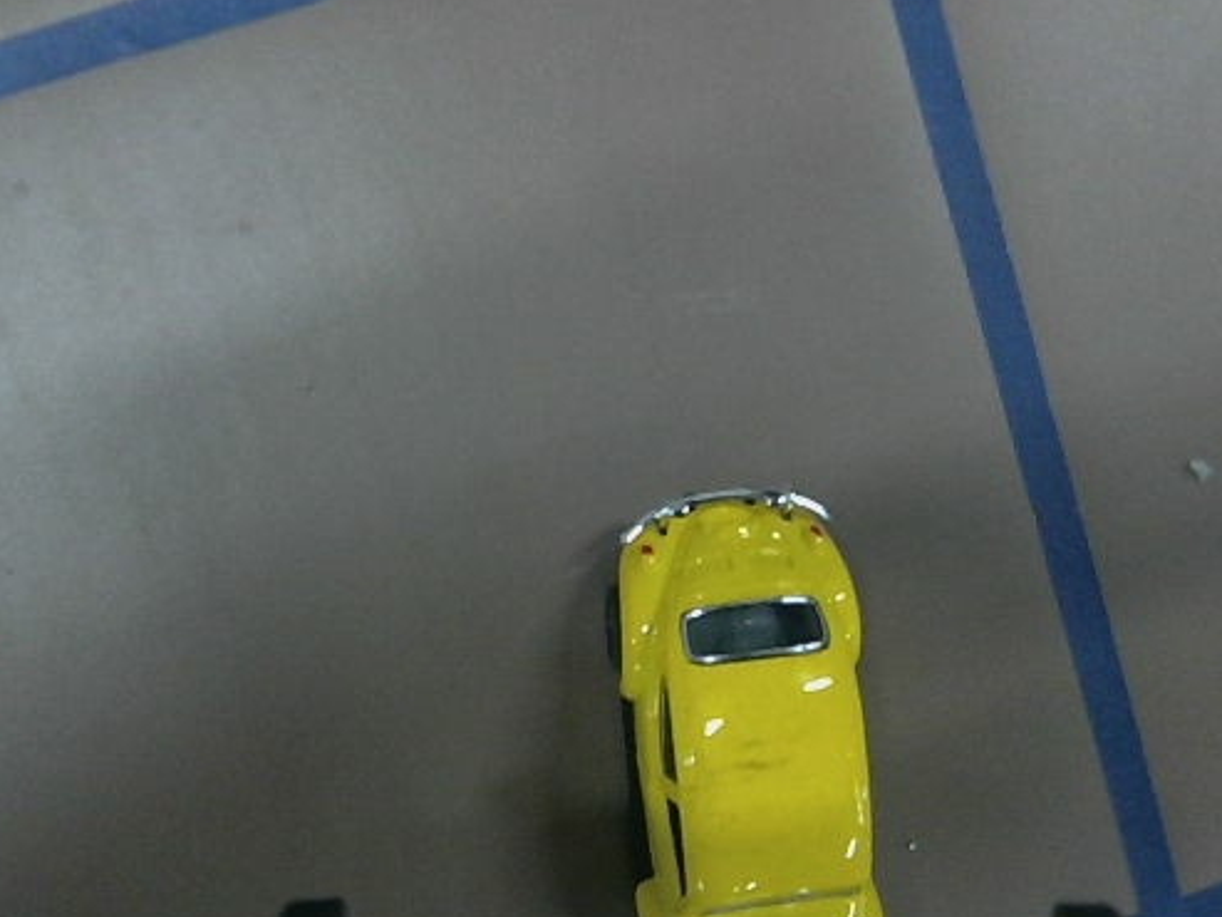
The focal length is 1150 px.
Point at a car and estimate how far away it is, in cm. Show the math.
Position in the image: (732, 620)
Opposite edges: (629, 779), (866, 753)
Size in pixels = sqrt((866 - 629)**2 + (779 - 753)**2) = 238 px
True size ~ 4.6 cm
Depth = focal length * true size / size in pixels = 1150 * 4.6 / 238 = 22.2 cm
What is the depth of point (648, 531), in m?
0.222
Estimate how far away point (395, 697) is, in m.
0.234
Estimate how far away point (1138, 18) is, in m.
0.234
